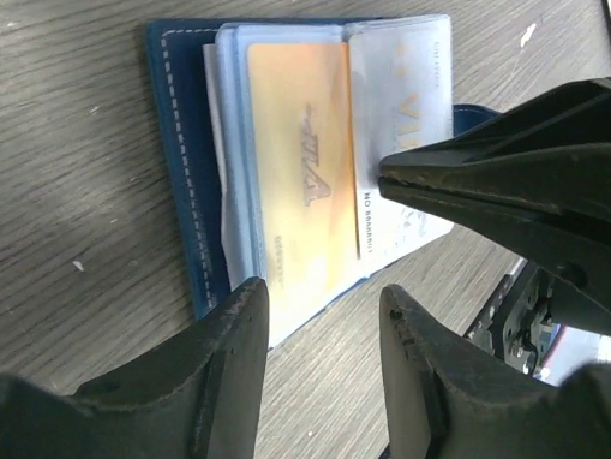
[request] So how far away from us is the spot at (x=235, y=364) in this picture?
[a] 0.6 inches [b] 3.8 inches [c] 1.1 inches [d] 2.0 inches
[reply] b
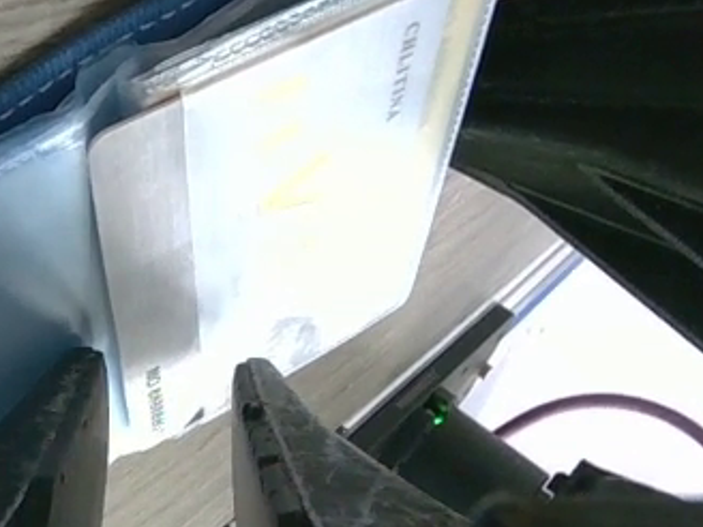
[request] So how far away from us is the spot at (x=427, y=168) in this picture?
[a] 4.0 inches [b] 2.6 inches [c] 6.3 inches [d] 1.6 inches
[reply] c
